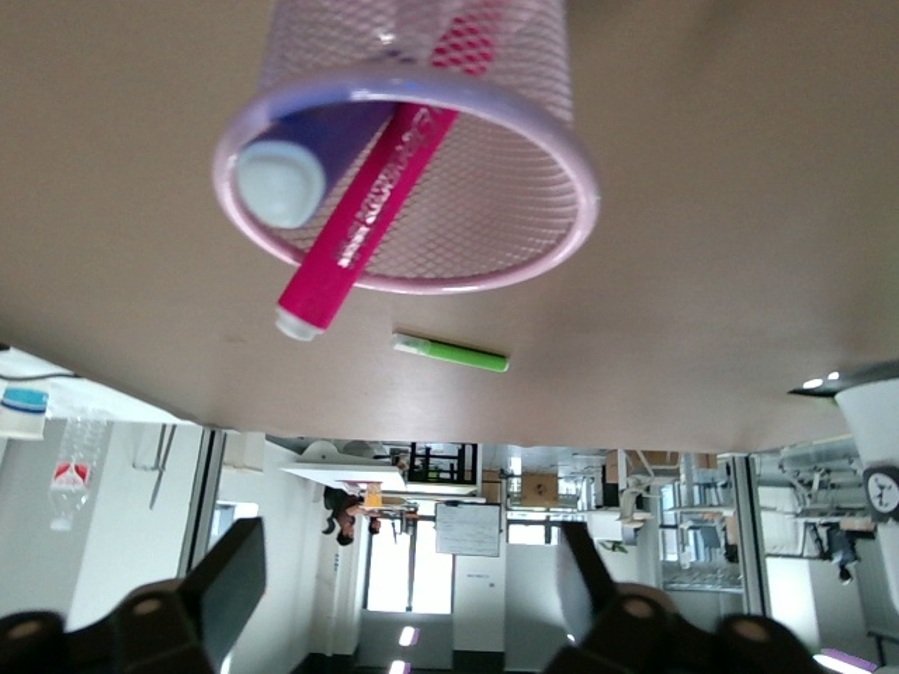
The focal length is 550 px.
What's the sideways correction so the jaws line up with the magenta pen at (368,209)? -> Left by 11 mm.
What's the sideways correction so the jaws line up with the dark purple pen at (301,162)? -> Left by 21 mm.
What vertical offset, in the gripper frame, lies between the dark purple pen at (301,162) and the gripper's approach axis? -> Up by 102 mm.
